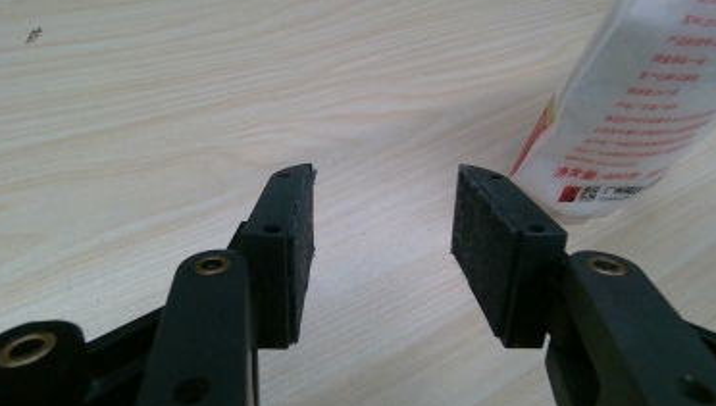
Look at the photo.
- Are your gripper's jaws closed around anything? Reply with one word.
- No
- How far away from the viewer does the point at <324, 41> sit?
- Roughly 264 millimetres.
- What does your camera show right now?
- My open gripper is above a pale wood-grain surface, with a printed package standing to the right.
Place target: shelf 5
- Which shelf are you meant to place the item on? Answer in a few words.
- Shelf 5
- is the point at <541, 303> behind the point at <278, 356> depth-wise
True or false?
- False
- How far is the point at <172, 133> from me, looking through this camera?
- 200 millimetres or so.
- i need the depth for the pouch at <653, 93>
- It's roughly 132 millimetres from the lens.
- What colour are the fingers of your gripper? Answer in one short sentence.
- Your question is about my gripper fingers, and they are black.
